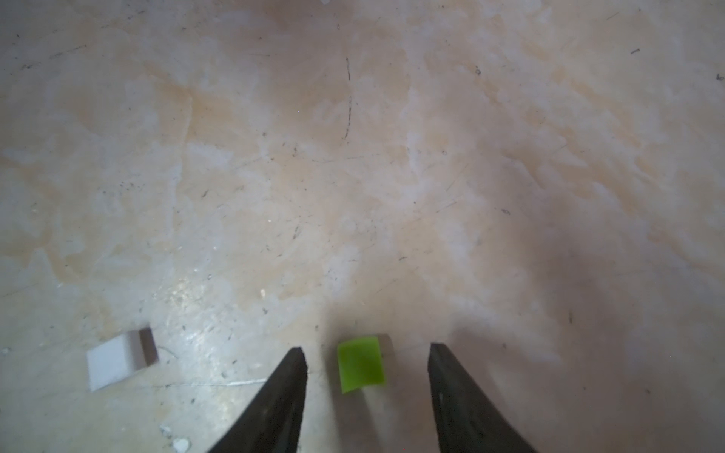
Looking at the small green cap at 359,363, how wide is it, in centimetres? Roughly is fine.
2 centimetres
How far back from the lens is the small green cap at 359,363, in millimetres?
106 millimetres
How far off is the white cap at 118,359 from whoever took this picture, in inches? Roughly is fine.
4 inches
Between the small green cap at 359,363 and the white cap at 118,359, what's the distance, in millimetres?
100 millimetres
